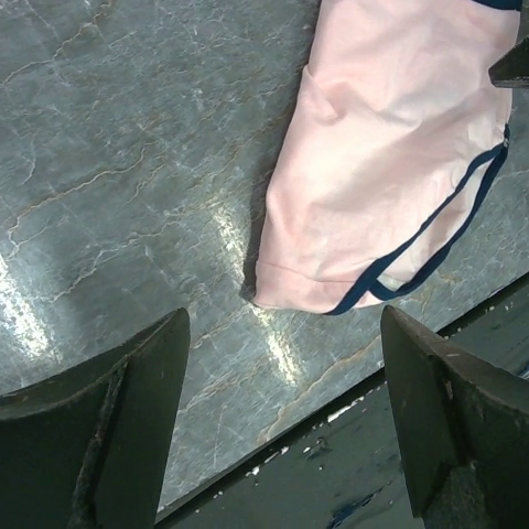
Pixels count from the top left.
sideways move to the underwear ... right by 59 millimeters
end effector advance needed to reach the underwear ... 120 millimeters
